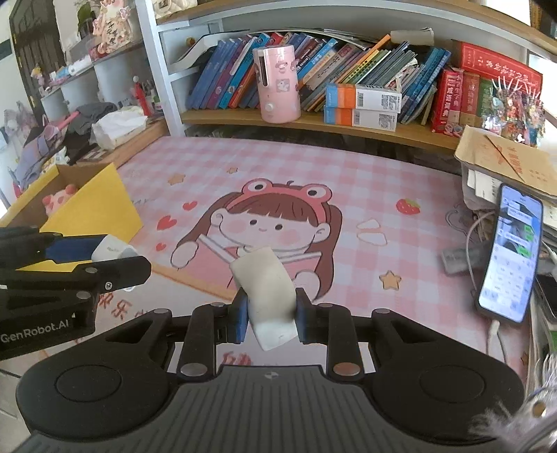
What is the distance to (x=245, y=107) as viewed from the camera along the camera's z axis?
1.960 ft

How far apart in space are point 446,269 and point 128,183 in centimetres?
58.0

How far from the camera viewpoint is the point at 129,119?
0.496 meters

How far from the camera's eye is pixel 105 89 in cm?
71.9

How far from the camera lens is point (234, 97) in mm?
585

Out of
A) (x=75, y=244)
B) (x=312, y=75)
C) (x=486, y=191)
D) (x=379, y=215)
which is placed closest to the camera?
(x=75, y=244)

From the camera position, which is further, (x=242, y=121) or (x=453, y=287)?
(x=242, y=121)

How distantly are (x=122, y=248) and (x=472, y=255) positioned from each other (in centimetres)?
34.0

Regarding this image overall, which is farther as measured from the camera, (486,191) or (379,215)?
(379,215)

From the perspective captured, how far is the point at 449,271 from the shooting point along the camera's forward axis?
0.244 metres

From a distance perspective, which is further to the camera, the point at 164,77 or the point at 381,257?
the point at 164,77

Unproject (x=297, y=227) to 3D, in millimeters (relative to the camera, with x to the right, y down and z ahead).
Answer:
(35, -7, 336)

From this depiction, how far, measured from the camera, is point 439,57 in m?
0.332

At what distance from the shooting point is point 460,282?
23.9cm

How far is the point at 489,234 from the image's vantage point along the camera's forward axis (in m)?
0.226

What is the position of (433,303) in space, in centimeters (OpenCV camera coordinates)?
(17.4, 7.5, 23.0)

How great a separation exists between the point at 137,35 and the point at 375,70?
605 mm

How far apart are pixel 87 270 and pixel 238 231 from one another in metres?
0.240

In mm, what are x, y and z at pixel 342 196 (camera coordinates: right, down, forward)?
(106, -53, 372)

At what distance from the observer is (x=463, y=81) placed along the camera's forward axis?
347 millimetres

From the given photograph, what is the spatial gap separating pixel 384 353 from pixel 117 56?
1135 mm

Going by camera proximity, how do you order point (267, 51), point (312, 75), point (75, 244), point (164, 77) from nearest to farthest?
point (75, 244) → point (267, 51) → point (312, 75) → point (164, 77)

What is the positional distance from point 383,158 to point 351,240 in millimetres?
226
